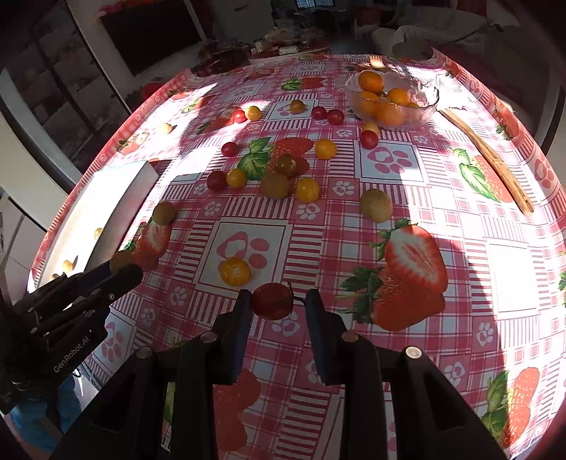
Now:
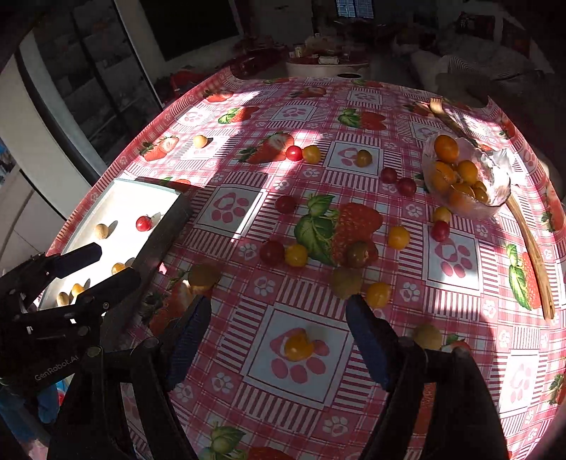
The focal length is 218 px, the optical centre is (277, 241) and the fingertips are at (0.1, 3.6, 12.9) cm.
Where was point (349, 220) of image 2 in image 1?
[283, 149]
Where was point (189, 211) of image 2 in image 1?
[156, 176]
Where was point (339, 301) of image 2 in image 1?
[275, 204]
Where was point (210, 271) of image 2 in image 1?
[167, 207]
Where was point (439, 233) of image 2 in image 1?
[366, 141]
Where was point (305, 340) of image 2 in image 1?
[246, 241]
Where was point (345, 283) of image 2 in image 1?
[271, 183]
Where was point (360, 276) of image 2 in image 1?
[292, 182]
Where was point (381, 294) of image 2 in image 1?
[310, 189]
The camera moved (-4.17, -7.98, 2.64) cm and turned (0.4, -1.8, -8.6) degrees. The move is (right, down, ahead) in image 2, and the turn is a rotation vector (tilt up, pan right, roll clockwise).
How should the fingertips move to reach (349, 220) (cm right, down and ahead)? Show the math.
Same point in image 1: (283, 149)
Lens distortion: too large to triangulate
Depth by eye ≈ 20.7 cm
Right of the camera ≈ 7.2 cm
Down from the camera ≈ -2.1 cm
From the fingertips = (right, down, depth) - fingertips = (7.2, -2.1, 20.7) - (0.1, 3.6, 12.9) = (7.1, -5.7, 7.8) cm
Would the fingertips close on that exact spot? no
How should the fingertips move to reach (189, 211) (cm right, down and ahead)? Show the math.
Same point in image 1: (156, 176)
Lens distortion: too large to triangulate
Depth by eye ≈ 24.8 cm
Right of the camera ≈ -10.6 cm
Down from the camera ≈ -3.7 cm
From the fingertips = (right, down, depth) - fingertips = (-10.6, -3.7, 24.8) - (0.1, 3.6, 12.9) = (-10.7, -7.3, 11.9) cm
Would the fingertips close on that exact spot? no
